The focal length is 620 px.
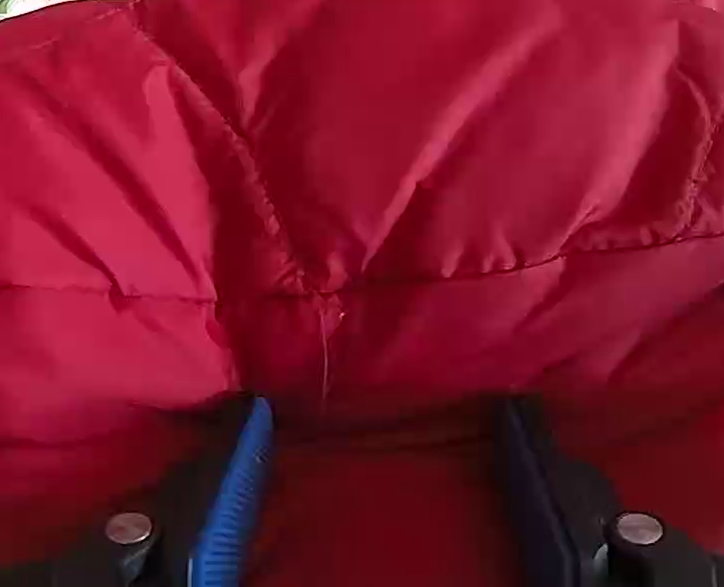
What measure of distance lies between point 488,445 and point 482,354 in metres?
0.019

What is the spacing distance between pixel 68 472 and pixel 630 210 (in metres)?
0.110

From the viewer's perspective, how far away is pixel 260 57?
10.4 centimetres

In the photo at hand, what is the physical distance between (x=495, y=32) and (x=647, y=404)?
75 mm

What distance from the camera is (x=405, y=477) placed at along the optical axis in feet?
0.359

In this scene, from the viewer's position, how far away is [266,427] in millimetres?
110

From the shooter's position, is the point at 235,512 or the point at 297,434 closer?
the point at 235,512

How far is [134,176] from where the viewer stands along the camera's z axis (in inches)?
3.87

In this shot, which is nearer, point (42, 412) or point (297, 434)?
point (42, 412)

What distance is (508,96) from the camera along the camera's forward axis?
10.3 cm

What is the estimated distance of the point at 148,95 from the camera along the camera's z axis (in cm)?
9.9

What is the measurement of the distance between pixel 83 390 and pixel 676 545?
0.093 meters

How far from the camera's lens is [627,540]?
7.2 cm

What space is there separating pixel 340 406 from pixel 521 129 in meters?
0.059

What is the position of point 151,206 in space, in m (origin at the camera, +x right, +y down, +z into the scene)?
(-0.036, -0.014, 0.100)

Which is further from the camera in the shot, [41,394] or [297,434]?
[297,434]

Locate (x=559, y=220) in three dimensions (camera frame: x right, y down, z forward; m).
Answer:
(0.034, -0.012, 0.103)

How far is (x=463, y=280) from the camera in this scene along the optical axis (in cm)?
10.3

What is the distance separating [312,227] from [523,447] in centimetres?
5.1

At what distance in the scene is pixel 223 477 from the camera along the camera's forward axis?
9.0 cm

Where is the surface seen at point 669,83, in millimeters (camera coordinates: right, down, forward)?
(61, -41, 107)
